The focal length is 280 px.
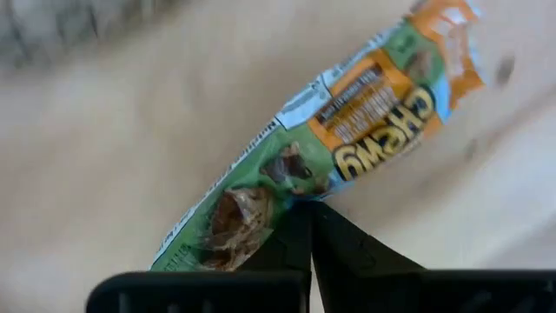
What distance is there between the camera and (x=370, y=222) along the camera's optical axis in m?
0.110

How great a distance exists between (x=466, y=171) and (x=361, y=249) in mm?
67

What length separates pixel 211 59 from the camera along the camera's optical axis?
0.094 meters

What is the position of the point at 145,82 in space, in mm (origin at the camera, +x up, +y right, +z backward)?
(26, -46, -96)

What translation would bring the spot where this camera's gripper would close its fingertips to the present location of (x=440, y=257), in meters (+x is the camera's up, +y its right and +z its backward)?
(-0.021, 0.056, -0.005)

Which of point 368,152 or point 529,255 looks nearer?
point 368,152

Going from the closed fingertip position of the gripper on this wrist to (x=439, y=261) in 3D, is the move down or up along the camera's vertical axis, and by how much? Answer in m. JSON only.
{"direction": "down", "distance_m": 0.023}

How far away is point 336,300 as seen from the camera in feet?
0.232

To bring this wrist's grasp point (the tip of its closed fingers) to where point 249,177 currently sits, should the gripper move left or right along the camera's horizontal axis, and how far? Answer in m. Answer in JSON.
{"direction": "left", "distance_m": 0.020}

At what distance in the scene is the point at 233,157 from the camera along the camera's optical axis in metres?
0.103

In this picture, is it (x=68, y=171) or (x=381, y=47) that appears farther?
(x=68, y=171)

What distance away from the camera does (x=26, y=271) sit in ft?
0.374

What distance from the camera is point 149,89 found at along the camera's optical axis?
0.315 feet

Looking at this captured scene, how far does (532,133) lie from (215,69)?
11.6 centimetres

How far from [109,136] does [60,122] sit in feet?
0.058

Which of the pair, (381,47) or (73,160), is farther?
(73,160)

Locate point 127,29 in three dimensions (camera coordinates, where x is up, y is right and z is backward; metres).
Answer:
(0.042, -0.049, -0.090)

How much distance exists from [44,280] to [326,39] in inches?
5.73

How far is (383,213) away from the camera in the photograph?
0.357 ft

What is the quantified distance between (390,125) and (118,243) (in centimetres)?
11.0

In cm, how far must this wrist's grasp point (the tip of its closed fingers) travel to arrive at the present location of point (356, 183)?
2.1

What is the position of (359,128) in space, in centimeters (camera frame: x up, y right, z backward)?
(0.9, 2.4, -8.5)

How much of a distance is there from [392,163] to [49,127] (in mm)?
125

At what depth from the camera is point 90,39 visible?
0.089 meters

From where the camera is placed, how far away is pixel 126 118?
0.099 metres
